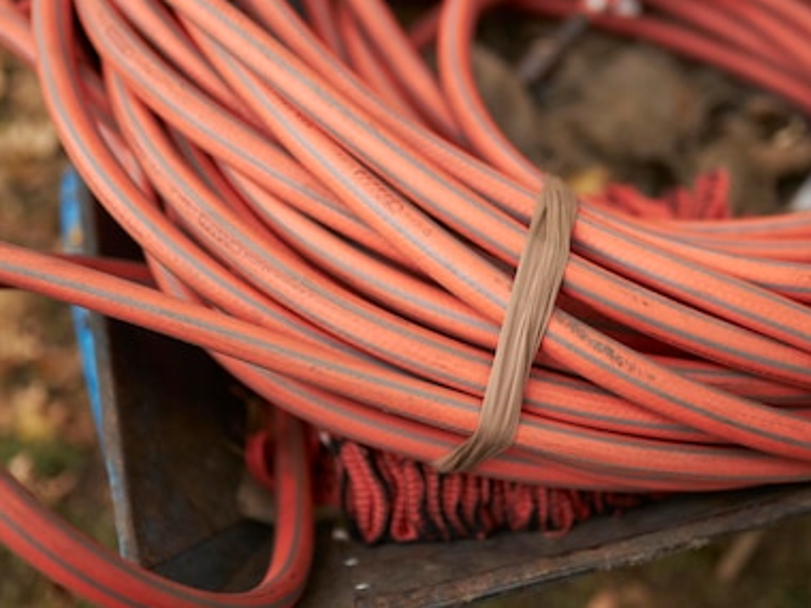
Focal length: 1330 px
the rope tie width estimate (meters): 0.016
